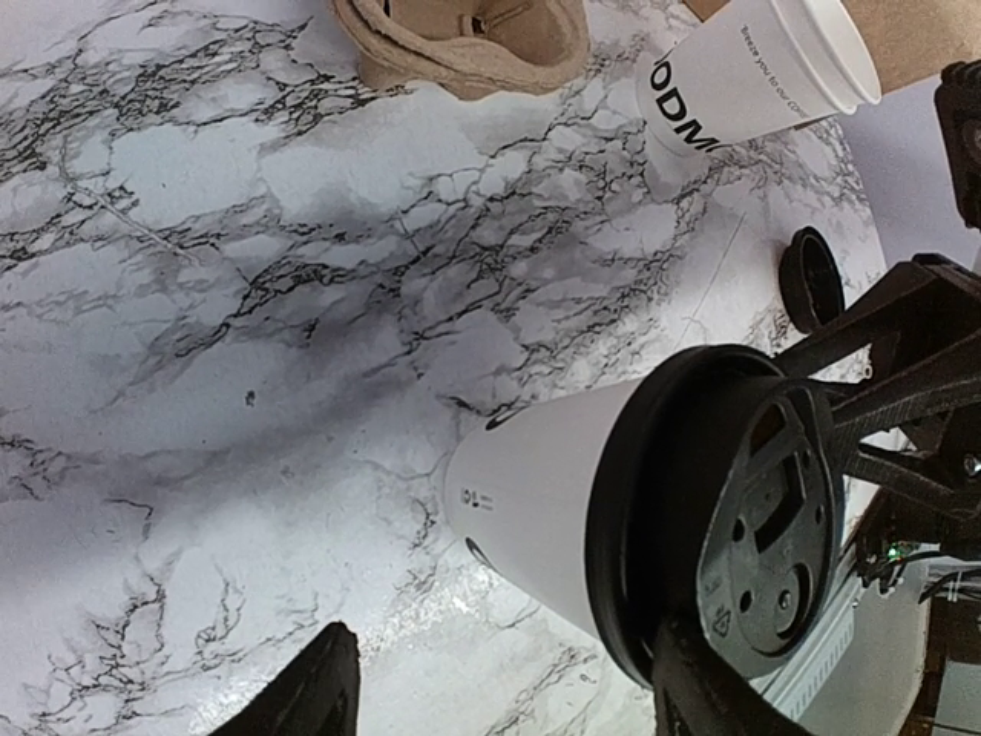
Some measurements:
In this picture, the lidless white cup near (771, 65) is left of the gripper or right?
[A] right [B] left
A
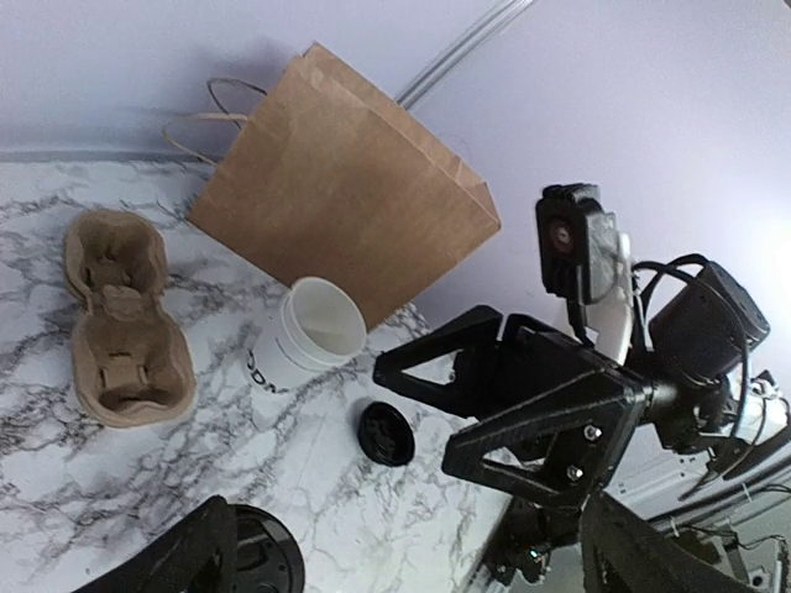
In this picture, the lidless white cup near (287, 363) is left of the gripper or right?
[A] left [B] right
A
